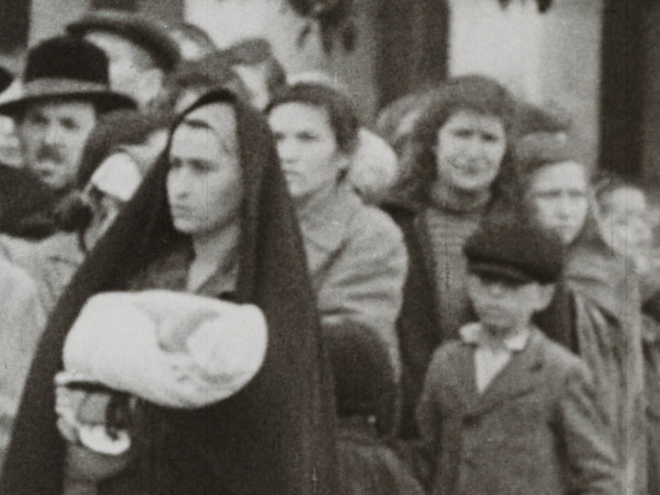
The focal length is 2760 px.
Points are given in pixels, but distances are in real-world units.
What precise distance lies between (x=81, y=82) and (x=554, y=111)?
1.32 m

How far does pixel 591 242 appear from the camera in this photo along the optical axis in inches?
298

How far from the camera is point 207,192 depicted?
6.63m

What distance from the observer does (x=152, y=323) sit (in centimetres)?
652

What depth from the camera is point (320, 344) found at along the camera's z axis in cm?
670

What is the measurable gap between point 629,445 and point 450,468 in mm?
554

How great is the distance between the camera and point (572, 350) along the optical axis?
7352mm

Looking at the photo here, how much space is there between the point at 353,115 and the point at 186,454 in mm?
1142

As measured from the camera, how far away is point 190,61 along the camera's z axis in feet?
24.8

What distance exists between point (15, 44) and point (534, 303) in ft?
5.39

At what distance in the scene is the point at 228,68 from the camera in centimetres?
750

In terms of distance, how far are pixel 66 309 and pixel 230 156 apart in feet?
1.83

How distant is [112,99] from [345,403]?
118 cm

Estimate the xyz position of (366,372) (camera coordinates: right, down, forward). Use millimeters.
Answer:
(90, 312, 6888)

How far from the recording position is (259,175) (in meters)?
6.59

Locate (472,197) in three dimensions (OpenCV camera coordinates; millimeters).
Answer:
(378, -133, 7354)

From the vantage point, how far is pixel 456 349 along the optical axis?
7272mm

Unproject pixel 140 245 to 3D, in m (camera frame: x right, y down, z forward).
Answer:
(-0.46, 0.00, 6.73)
